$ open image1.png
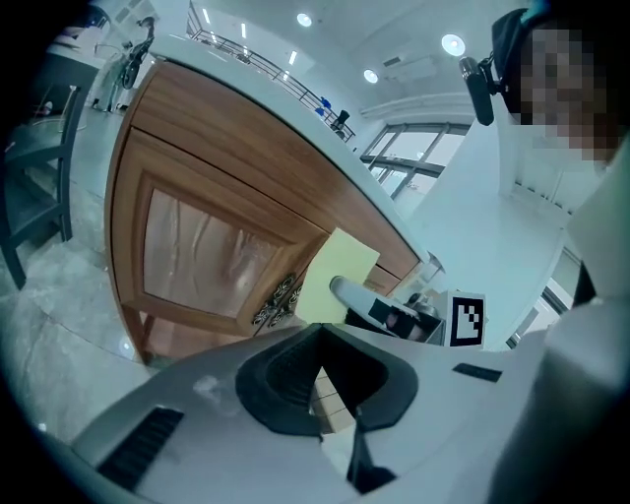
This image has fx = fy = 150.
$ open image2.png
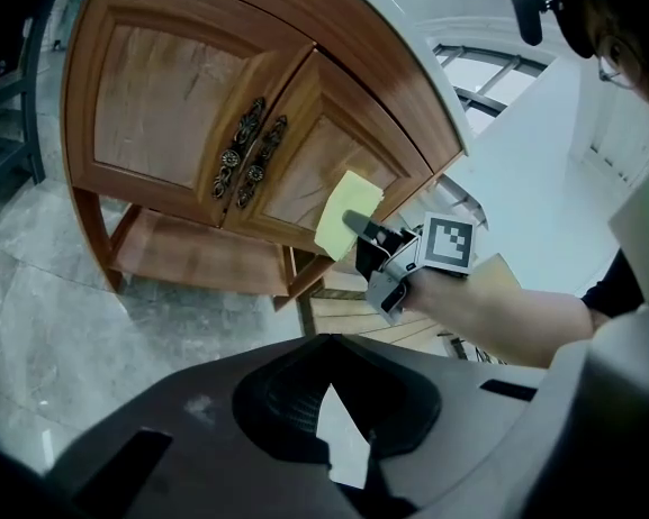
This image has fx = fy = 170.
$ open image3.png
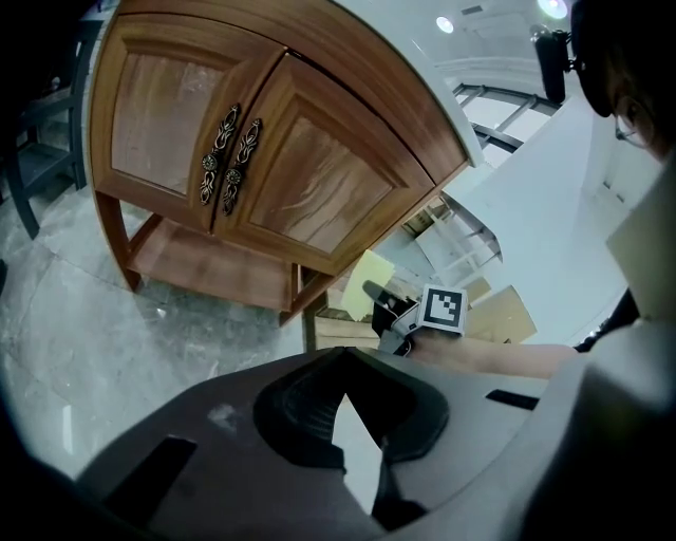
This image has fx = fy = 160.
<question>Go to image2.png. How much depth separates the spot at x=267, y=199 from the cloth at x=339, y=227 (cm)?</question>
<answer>3.7 centimetres</answer>
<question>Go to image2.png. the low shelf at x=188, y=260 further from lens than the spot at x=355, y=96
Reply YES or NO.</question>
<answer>YES</answer>
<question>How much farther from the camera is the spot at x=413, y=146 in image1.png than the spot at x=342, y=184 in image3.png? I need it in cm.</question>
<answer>292.7 centimetres</answer>
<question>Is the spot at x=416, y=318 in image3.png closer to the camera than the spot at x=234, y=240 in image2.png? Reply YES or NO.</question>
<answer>YES</answer>
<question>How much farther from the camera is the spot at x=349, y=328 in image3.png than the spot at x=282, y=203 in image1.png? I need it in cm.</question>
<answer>54.0 centimetres</answer>
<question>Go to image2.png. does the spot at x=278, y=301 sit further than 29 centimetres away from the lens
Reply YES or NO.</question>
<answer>YES</answer>
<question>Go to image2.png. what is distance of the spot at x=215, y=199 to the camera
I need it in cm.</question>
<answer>20.7 centimetres</answer>
